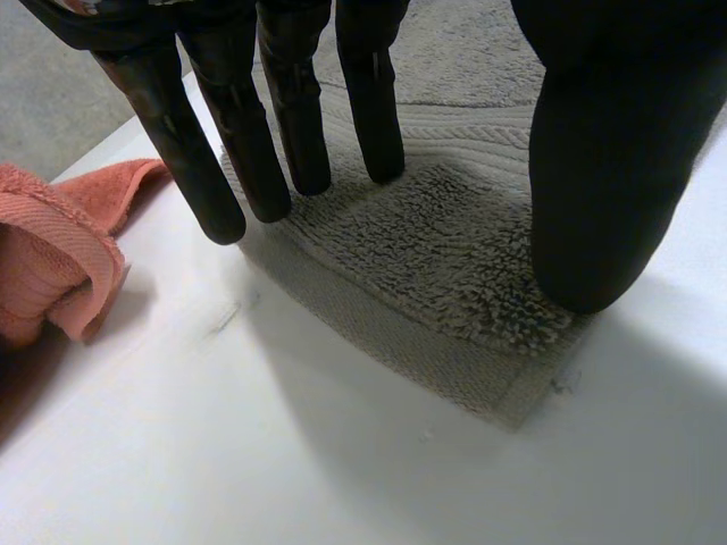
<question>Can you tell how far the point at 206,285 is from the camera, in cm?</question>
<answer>19.7 cm</answer>
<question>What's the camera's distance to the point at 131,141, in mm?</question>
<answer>500 mm</answer>
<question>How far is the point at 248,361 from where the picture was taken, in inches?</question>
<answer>6.4 in</answer>
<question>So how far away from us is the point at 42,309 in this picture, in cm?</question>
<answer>20.2 cm</answer>
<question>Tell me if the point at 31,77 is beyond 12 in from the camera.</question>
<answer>yes</answer>
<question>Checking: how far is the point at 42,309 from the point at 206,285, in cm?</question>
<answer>7.8 cm</answer>
